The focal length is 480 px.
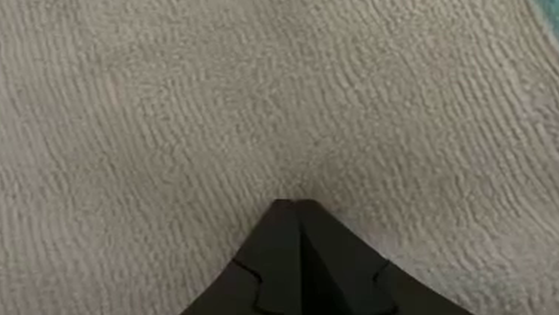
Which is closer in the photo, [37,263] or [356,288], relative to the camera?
[356,288]

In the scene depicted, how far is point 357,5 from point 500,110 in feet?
0.134

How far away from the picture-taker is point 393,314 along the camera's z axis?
6.2cm

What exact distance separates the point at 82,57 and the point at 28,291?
56mm

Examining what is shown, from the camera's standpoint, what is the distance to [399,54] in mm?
114

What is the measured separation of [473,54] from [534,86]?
0.049ft

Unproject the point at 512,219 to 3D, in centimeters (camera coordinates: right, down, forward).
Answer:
(5.0, 1.3, 10.7)

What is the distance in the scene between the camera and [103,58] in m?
0.116

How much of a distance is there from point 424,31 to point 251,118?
0.150 ft

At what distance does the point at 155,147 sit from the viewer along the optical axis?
4.41 inches

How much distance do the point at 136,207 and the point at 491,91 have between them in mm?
86

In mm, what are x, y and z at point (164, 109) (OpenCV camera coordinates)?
(-27, -12, 114)

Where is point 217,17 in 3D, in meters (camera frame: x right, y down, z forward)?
(-0.015, -0.035, 0.118)

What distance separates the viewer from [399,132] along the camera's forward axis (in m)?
0.111

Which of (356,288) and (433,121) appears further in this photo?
(433,121)

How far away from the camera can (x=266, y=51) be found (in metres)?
0.116

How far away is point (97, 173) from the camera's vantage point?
0.112 meters

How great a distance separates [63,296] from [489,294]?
92mm

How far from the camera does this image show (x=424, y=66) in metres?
0.114

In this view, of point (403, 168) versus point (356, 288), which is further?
point (403, 168)

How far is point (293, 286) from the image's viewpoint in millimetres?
69
